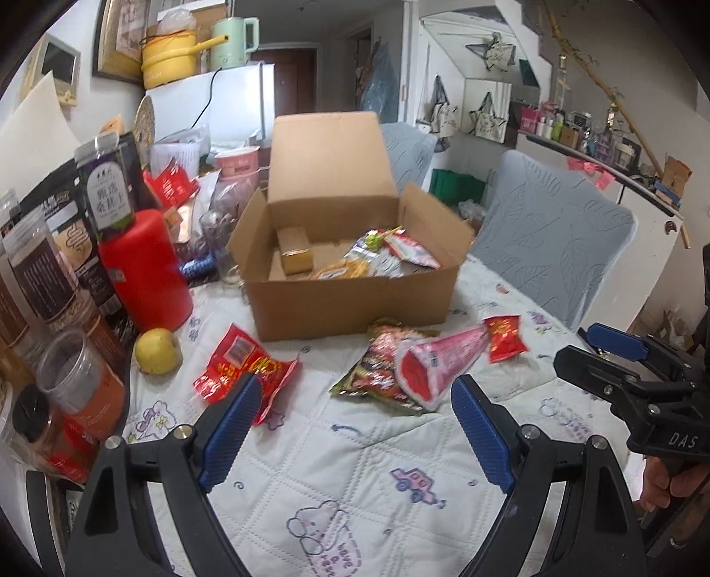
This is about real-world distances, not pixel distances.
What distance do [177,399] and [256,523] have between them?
143 millimetres

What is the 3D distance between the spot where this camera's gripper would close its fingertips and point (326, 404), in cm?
13.3

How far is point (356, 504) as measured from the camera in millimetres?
175

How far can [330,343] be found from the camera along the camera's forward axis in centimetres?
30.5

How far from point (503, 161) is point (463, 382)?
2.546ft

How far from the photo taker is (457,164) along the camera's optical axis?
2077mm

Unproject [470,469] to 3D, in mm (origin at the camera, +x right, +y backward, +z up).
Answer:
(104, -192, -151)

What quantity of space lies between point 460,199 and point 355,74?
182.6cm

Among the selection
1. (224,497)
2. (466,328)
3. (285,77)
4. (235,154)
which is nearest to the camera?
(224,497)

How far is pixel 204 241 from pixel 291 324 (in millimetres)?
251

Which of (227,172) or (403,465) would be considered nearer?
(403,465)

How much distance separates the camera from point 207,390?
22.6cm

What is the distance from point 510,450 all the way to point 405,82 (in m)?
2.171

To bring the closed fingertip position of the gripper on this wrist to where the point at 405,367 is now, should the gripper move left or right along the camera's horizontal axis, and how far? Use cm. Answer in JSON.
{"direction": "right", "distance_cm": 4.8}

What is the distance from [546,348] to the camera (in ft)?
0.967

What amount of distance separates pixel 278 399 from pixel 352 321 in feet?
0.379

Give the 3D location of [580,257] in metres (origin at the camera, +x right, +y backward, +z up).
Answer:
(0.565, -0.496, 0.107)

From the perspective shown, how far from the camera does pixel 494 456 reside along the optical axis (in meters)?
0.066

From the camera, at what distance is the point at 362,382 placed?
24.7cm

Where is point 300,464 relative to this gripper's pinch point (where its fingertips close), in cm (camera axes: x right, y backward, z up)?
(-4.5, -6.7, -10.5)

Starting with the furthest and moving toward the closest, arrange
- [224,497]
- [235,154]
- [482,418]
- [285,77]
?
[285,77]
[235,154]
[224,497]
[482,418]

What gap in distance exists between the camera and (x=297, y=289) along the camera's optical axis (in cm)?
25.7

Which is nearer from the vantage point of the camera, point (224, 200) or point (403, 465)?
point (403, 465)

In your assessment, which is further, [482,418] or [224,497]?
[224,497]

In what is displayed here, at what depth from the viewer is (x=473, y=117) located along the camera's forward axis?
184.0 cm

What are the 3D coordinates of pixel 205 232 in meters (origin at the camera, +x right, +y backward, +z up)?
(-0.246, -0.396, 0.113)

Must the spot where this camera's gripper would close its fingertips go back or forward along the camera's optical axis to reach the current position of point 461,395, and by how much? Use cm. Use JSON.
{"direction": "back", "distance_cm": 3.1}
